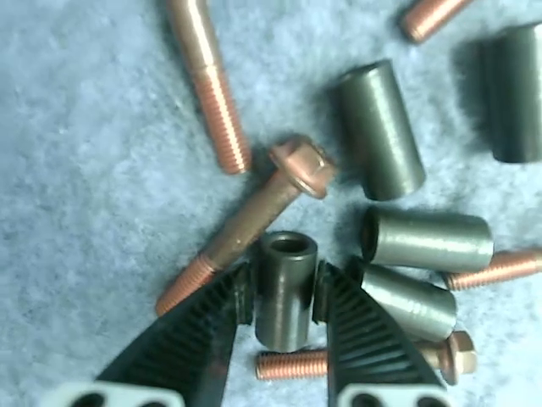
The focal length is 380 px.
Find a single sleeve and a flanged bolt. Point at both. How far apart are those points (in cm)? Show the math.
Single sleeve: at (287, 318), depth ≈ 11.4 cm
Flanged bolt: at (271, 204), depth ≈ 10.7 cm
Gap in the image plane ≈ 3.4 cm
Depth gap = 11.4 - 10.7 = 0.7 cm
Straight-line distance = √(gap in the image plane² + depth gap²) = √(3.4² + 0.7²) = 3.5 cm
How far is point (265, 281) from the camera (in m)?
0.112
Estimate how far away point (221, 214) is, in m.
0.119
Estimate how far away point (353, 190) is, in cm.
11.9
